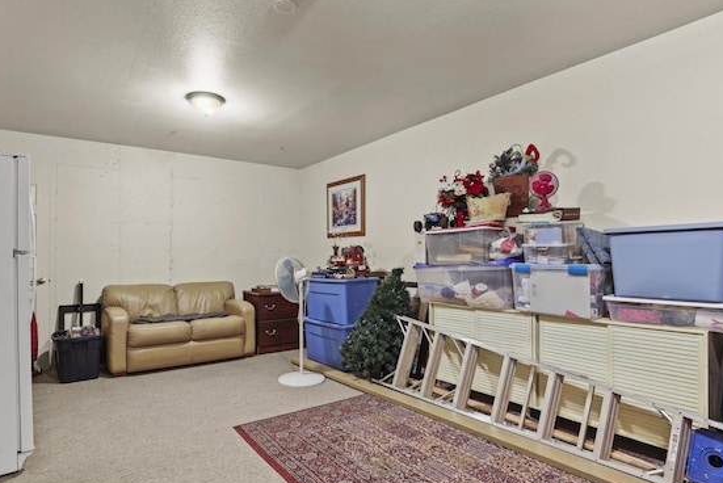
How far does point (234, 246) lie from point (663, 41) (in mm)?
4746

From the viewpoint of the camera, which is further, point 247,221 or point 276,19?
point 247,221

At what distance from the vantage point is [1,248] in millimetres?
2057

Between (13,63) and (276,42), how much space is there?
1821 mm

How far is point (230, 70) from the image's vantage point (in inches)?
115

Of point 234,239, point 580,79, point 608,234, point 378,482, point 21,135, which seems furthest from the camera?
point 234,239

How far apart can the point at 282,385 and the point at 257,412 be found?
0.63 metres

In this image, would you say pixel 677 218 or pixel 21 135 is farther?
pixel 21 135

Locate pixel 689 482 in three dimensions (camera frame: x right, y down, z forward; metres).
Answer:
(1.59, 1.17, 2.05)

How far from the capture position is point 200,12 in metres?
2.22

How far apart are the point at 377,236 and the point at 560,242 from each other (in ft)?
7.49

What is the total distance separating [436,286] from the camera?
341 centimetres

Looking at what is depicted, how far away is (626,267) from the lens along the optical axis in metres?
2.37

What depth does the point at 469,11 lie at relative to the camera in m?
2.32

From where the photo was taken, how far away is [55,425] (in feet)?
8.78

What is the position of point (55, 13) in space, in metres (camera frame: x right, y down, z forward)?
(-1.65, -1.23, 2.18)

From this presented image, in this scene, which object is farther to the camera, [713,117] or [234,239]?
[234,239]

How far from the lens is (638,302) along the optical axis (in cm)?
232

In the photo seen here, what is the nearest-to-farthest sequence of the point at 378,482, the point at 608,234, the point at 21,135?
the point at 378,482
the point at 608,234
the point at 21,135

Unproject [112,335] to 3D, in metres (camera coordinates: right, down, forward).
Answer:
(-2.41, 0.91, 3.82)

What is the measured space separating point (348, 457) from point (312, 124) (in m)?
3.07

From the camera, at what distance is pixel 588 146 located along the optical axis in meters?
2.96

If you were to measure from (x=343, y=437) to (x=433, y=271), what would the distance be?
1491 millimetres
